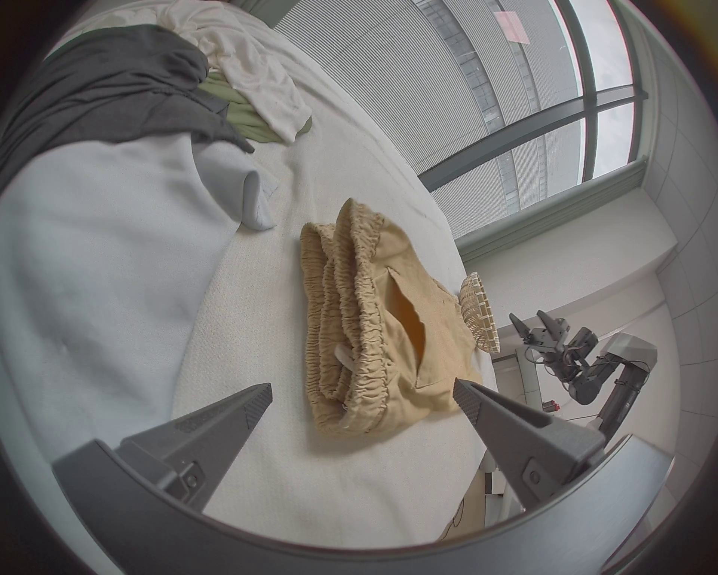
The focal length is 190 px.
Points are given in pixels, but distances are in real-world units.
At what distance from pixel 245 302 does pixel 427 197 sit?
3.662ft

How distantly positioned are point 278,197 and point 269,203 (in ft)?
0.047

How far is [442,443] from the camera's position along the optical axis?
0.221 m

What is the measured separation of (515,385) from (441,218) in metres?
2.246

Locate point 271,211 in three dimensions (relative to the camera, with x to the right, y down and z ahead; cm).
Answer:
(-7.1, -6.3, 14.6)

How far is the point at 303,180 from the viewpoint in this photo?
189 mm

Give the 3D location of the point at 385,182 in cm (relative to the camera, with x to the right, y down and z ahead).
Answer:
(6.2, -23.7, 40.3)

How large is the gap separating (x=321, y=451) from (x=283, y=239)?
15.8 cm

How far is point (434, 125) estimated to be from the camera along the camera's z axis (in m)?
0.969

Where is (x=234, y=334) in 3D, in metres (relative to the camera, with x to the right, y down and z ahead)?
(-0.070, 0.026, 0.096)

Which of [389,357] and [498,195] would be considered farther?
[498,195]

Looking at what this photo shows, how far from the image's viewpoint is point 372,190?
0.326 metres

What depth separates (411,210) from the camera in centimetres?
49.7

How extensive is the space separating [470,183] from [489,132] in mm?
410

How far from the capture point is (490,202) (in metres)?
1.396

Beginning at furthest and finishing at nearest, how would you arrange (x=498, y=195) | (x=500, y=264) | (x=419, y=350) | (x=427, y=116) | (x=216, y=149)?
1. (x=500, y=264)
2. (x=498, y=195)
3. (x=427, y=116)
4. (x=419, y=350)
5. (x=216, y=149)

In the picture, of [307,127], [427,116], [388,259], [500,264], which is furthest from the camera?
[500,264]

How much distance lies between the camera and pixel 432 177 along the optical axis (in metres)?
1.243

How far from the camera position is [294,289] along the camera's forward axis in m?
0.140

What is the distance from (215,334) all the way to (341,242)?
97 millimetres

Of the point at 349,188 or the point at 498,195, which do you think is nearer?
the point at 349,188

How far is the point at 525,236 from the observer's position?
1.511 m

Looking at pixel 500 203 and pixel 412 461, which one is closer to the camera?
pixel 412 461
